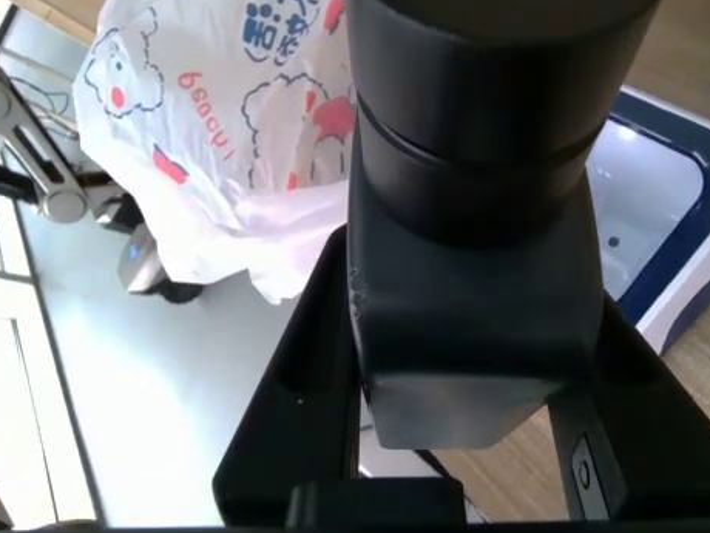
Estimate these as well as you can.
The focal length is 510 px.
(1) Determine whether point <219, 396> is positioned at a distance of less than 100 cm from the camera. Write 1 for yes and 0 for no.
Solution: 0
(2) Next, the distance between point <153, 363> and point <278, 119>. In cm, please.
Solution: approximately 165.5 cm
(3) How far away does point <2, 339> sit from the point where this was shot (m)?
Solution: approximately 2.405 m
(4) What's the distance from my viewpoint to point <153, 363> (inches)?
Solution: approximately 73.4 in
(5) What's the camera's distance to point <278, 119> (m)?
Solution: approximately 0.413 m
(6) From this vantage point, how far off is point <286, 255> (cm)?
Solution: approximately 28.8 cm
